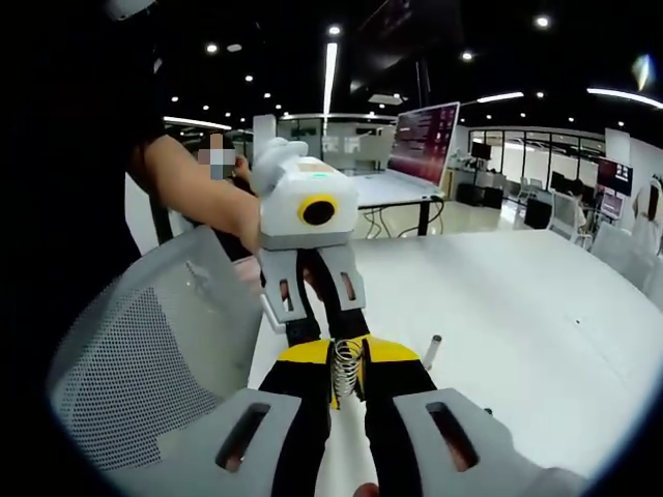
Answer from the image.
| lens-to-spring near 347,376 distance | 0.1 meters |
| direct distance the surface at 200,289–the spring near 347,376 | 0.2 meters |
| est. distance the surface at 249,143 to the surface at 318,101 | 2.2 meters |
| larger camera distance the surface at 381,350 or the surface at 200,289 | the surface at 200,289 |
| estimated depth of the surface at 176,121 | 3.6 meters |
| true distance the surface at 257,129 to the surface at 381,350 | 6.1 meters |
| straight-line distance the surface at 321,149 to the surface at 176,121 | 4.0 meters |
